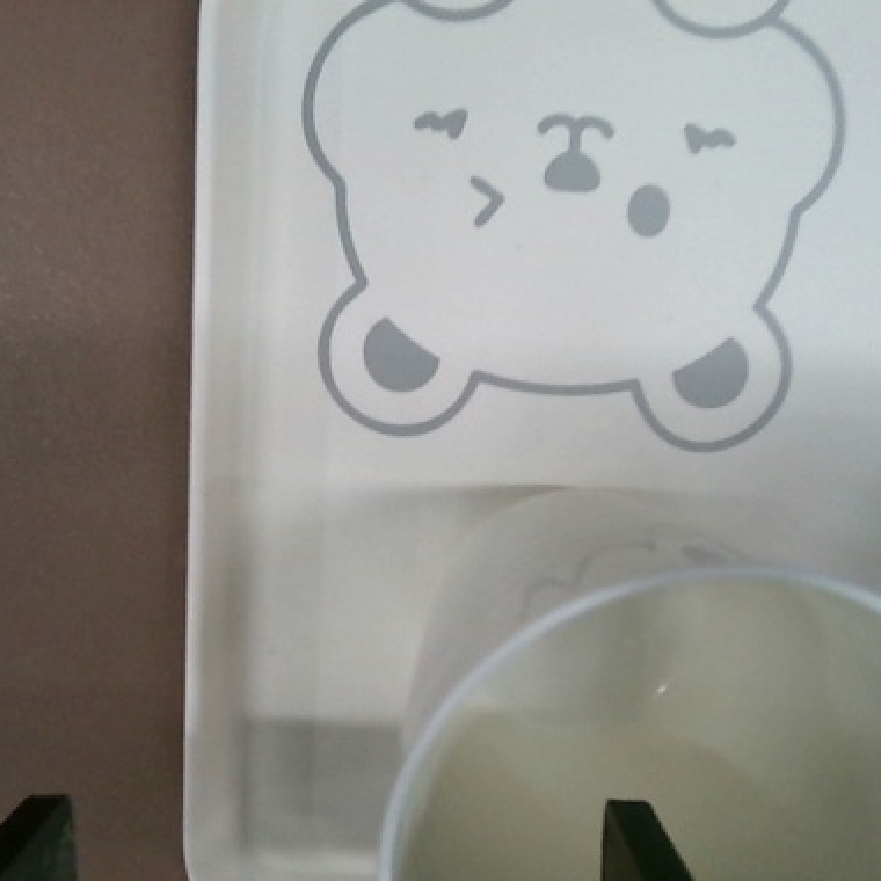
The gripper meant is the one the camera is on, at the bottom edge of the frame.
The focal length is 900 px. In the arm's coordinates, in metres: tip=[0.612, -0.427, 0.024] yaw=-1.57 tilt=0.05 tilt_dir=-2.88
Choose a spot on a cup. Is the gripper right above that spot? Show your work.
Cup: pixel (821, 754)
Going straight down, the gripper lands at: (344, 784)
Gap right in the image ≈ 0.088 m
Gap up in the image ≈ 0.016 m
Image right, in the arm's axes = (cos(yaw), sin(yaw)) = (cos(-1.57), sin(-1.57)) = (0.001, -1.000)
Image up, in the arm's axes = (-sin(yaw), cos(yaw)) = (1.000, 0.001)
Move = gap right · image right + gap up · image up = 0.088 · (0.001, -1.000) + 0.016 · (1.000, 0.001) = (0.016, -0.088) m
New position = tip + move = (0.612, -0.427) + (0.016, -0.088) = (0.628, -0.515) m
Distance to move = √(0.016² + (-0.088)²) = 0.089 m
Lined up (within 0.02 m)? 0.089 ≥ 0.02, so no
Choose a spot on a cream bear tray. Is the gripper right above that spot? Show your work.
Cream bear tray: pixel (736, 233)
Going straight down, the gripper lands at: (344, 784)
Gap right in the image ≈ 0.080 m
Gap up in the image ≈ 0.112 m
Image right, in the arm's axes = (cos(yaw), sin(yaw)) = (cos(-1.57), sin(-1.57)) = (0.001, -1.000)
Image up, in the arm's axes = (-sin(yaw), cos(yaw)) = (1.000, 0.001)
Move = gap right · image right + gap up · image up = 0.080 · (0.001, -1.000) + 0.112 · (1.000, 0.001) = (0.112, -0.080) m
New position = tip + move = (0.612, -0.427) + (0.112, -0.080) = (0.724, -0.507) m
Distance to move = √(0.112² + (-0.080)²) = 0.138 m
Lined up (within 0.02 m)? 0.138 ≥ 0.02, so no
